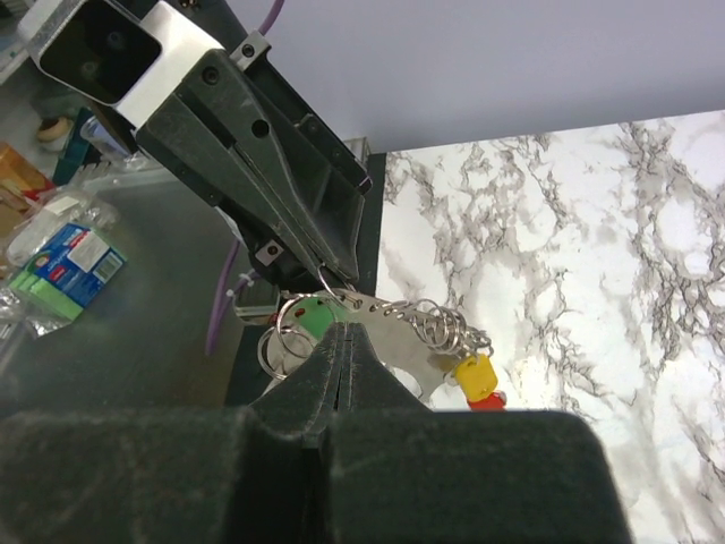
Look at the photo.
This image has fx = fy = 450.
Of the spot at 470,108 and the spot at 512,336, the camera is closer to the spot at 512,336.
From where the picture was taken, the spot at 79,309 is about 63.3 cm away.
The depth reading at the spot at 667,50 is 57.3 cm.
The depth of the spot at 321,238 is 17.8 cm.
